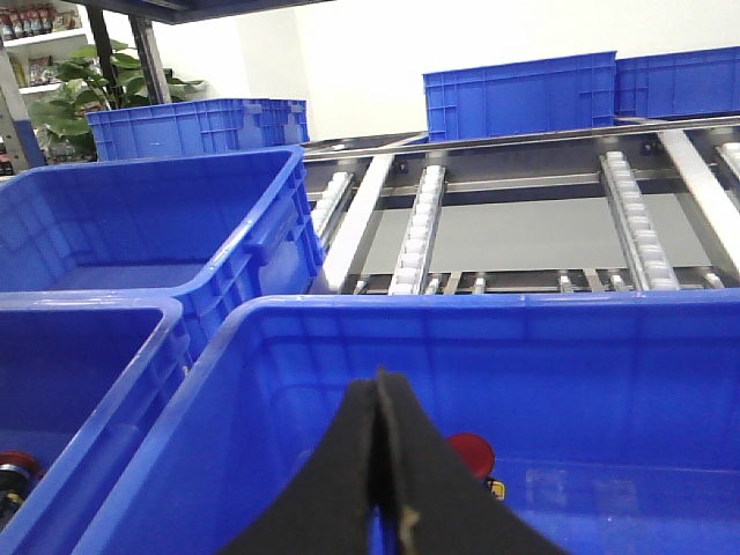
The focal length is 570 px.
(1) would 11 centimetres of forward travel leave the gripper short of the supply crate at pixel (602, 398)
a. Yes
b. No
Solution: a. Yes
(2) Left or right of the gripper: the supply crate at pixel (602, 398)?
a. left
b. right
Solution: b. right
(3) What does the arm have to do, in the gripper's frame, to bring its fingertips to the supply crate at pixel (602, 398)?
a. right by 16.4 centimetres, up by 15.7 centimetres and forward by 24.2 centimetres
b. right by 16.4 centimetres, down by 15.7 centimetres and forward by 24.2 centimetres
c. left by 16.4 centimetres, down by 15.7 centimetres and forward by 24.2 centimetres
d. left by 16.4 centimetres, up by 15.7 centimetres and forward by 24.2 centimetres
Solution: b. right by 16.4 centimetres, down by 15.7 centimetres and forward by 24.2 centimetres
